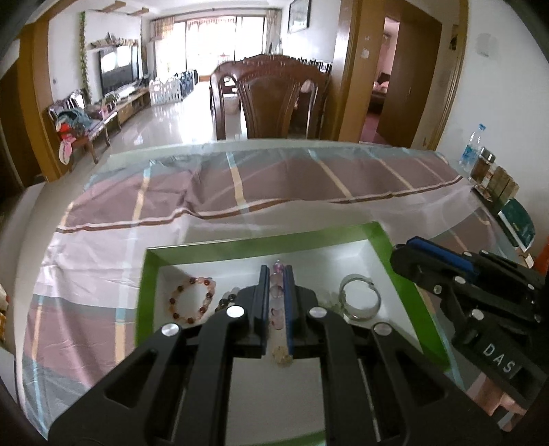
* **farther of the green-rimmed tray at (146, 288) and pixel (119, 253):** pixel (119, 253)
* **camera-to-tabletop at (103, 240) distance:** 267mm
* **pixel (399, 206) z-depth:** 381mm
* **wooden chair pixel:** (271, 100)
